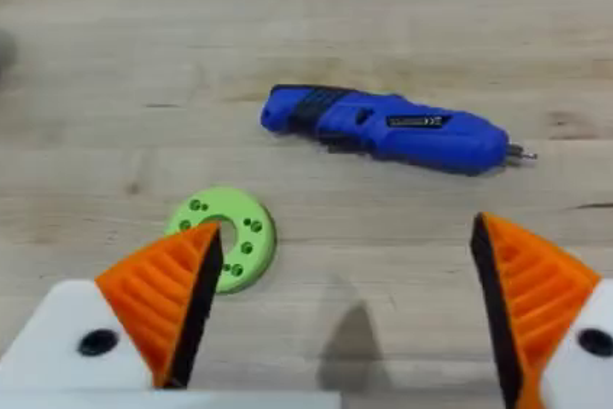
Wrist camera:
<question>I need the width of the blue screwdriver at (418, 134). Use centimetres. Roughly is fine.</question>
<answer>5 cm</answer>
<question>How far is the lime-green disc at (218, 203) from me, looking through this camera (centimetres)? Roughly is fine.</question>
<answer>44 cm</answer>
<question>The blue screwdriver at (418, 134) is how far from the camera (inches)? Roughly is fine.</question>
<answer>16 in</answer>
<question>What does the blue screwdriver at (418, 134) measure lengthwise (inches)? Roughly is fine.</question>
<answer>9 in</answer>
